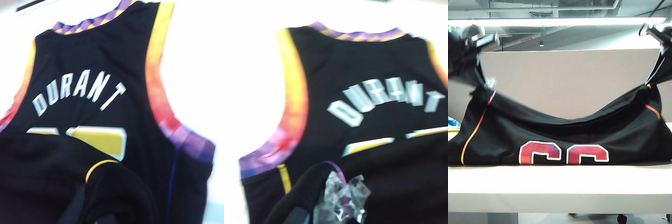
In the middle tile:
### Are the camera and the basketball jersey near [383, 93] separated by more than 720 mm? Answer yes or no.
no

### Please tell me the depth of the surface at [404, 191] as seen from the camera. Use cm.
25.1 cm

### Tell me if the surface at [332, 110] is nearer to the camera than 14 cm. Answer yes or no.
no

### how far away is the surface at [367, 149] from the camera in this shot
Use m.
0.268 m

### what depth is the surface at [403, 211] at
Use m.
0.244 m

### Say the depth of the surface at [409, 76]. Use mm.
367 mm

